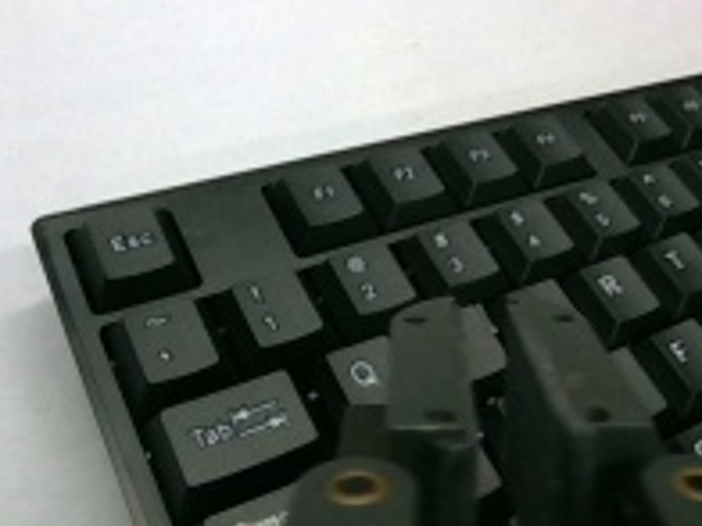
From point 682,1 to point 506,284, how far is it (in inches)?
7.17

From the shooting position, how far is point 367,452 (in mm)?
79

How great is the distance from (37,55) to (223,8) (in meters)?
0.053

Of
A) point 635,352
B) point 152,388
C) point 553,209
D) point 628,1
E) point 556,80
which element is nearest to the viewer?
point 152,388

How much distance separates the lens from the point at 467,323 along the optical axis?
13.7cm

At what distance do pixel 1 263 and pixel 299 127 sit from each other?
0.077 meters

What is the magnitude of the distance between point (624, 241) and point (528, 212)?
0.075ft

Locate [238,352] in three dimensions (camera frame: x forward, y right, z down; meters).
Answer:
(0.137, -0.019, 0.016)

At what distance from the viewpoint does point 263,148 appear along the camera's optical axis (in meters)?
0.195

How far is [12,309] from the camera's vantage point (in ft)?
0.514

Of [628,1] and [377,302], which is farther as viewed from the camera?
[628,1]

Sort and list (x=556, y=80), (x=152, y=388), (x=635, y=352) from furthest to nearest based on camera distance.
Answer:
(x=556, y=80) → (x=635, y=352) → (x=152, y=388)

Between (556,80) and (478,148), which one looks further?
(556,80)

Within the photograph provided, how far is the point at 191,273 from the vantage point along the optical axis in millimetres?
147

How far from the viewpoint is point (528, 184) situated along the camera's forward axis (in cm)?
17.4

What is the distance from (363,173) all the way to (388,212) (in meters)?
0.012

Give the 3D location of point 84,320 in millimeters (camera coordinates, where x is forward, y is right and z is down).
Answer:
(136, -45, 10)

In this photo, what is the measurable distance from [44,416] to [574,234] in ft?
0.365

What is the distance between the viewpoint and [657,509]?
2.50 inches

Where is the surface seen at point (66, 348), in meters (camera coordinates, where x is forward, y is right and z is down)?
(0.153, -0.054, 0.017)

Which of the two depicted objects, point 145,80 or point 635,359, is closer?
point 635,359

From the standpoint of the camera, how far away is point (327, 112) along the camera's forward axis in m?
0.208

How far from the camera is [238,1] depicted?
0.233 m
